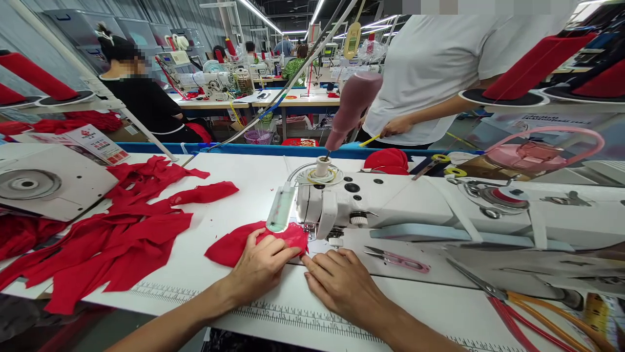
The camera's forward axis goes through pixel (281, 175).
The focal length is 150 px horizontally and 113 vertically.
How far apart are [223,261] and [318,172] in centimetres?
29.5

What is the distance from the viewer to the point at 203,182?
47.9 centimetres

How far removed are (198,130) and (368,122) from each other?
1.301m

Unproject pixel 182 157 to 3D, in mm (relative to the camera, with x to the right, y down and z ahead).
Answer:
(-411, -100, 640)

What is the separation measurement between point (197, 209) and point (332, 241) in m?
0.348

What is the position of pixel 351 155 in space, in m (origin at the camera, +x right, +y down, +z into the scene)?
(0.293, -0.109, 0.639)

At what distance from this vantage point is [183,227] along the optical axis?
0.355 m

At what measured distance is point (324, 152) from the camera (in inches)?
25.70

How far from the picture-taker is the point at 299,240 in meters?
0.327

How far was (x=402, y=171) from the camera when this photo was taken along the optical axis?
42.7cm

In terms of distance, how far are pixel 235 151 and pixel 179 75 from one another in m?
1.093

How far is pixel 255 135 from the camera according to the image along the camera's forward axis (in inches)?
66.26

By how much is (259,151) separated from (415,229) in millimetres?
635

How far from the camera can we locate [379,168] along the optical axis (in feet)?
1.447

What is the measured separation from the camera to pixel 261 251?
26.1 cm

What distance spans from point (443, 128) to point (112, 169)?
1.304 meters

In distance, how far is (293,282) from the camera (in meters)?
0.268

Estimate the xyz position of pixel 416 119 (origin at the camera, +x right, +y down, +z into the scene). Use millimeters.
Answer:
(499, -272, 567)
